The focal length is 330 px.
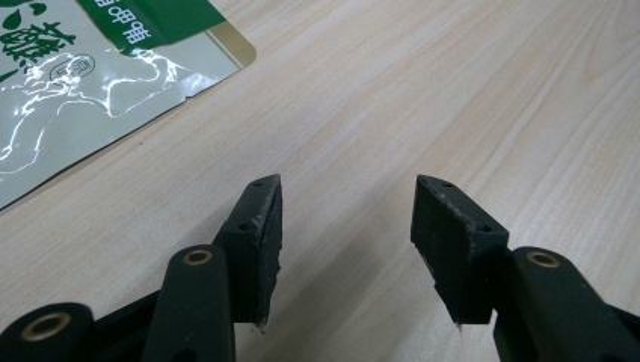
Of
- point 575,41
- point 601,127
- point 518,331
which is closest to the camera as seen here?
point 518,331

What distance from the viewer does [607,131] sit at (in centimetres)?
15.7

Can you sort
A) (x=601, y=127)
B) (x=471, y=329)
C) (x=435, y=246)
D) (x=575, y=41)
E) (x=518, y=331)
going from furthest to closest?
(x=575, y=41) > (x=601, y=127) > (x=471, y=329) > (x=435, y=246) > (x=518, y=331)

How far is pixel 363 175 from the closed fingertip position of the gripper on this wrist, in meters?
0.026

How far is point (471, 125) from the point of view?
0.494 feet

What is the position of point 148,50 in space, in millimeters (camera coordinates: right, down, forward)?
(-75, -57, 141)

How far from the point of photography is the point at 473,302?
0.072 meters

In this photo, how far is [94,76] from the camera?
133 mm

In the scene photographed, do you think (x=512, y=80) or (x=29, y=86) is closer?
(x=29, y=86)

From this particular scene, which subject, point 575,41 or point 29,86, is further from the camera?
point 575,41

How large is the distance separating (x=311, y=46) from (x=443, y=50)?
6.7 centimetres

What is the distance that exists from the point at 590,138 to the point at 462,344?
118 mm

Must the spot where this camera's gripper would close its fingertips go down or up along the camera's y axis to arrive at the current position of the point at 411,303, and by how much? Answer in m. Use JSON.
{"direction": "down", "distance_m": 0.037}

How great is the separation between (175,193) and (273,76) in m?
0.068

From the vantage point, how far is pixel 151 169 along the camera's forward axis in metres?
0.128

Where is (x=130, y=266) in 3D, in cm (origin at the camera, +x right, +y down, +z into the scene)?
(-6.7, 3.0, 11.4)

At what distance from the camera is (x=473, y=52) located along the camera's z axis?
16.8cm

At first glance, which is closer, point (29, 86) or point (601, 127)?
point (29, 86)

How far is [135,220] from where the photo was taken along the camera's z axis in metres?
0.120

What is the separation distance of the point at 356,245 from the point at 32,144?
5.06 inches

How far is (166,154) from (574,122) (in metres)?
0.187

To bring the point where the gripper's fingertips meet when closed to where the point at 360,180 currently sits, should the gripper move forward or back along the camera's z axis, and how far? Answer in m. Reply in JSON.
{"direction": "forward", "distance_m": 0.022}

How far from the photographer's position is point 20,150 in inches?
4.77

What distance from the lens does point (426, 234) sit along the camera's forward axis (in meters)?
0.090

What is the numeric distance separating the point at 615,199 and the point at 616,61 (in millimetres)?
85

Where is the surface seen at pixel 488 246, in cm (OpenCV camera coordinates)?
(3.5, 1.4, 6.9)

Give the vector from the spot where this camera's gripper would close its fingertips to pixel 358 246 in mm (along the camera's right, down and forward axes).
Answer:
(5, 18, 12)
